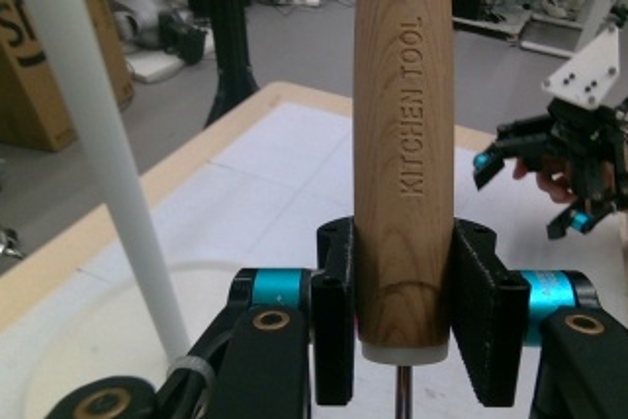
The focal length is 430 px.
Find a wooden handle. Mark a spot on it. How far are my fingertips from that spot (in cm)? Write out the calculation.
Where the fingertips would meet: pixel (398, 263), depth ≈ 11.4 cm
Wooden handle: pixel (403, 87), depth ≈ 9.5 cm
Forward = object depth − fingertip depth = 9.5 − 11.4 = -1.9 cm
Right of the fingertips ≈ 0.0 cm
Down from the fingertips ≈ -4.1 cm
Straight-line distance = √(forward² + right² + down²) = √((-1.9)² + 0.0² + (-4.1)²) = 4.5 cm
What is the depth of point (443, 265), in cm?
10.1
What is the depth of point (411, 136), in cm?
9.6
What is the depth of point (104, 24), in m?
1.741
